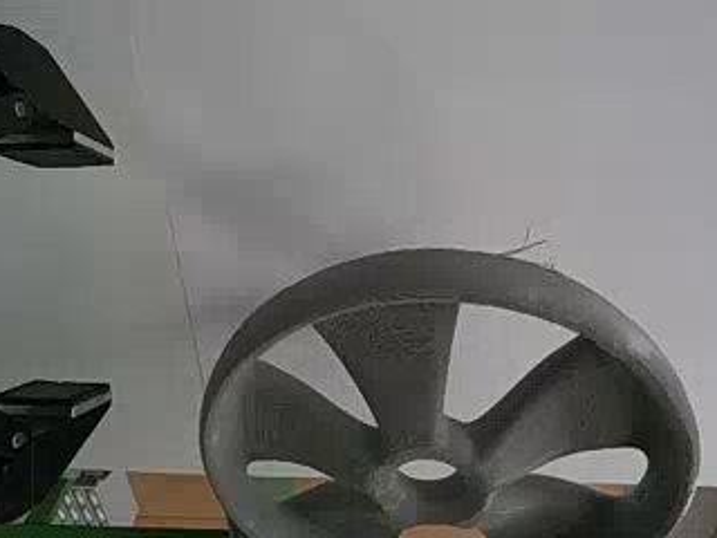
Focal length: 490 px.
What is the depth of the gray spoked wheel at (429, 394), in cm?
25.5
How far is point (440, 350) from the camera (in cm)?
26.2
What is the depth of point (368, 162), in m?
0.416
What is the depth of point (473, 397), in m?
0.557
